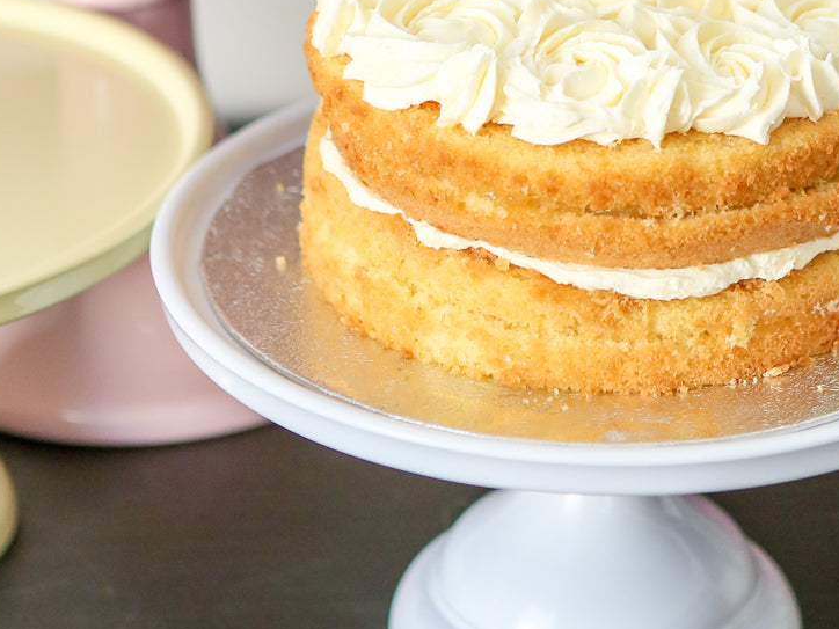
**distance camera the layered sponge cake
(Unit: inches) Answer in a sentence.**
In camera coordinates, the layered sponge cake has a depth of 40.1 in.

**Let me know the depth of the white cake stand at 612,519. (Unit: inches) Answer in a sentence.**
Measured from the camera, the white cake stand at 612,519 is 45.0 in away.

